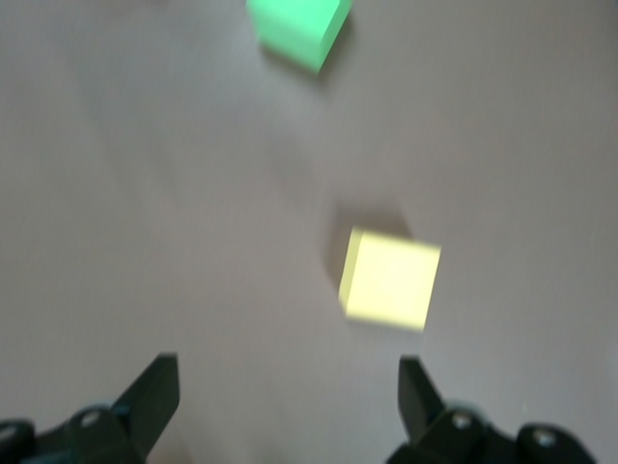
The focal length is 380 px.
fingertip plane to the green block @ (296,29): 14 cm
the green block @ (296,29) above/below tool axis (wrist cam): 21 cm up
